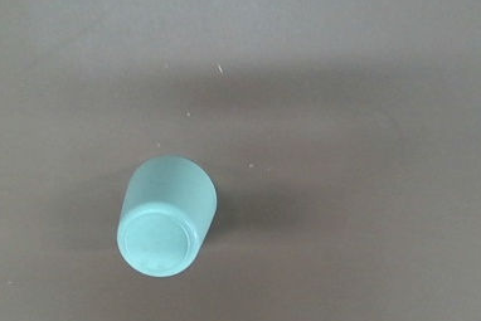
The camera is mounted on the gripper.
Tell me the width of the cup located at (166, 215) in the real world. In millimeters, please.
It measures about 63 millimeters.
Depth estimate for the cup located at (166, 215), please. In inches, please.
Roughly 12.7 inches from the viewpoint.
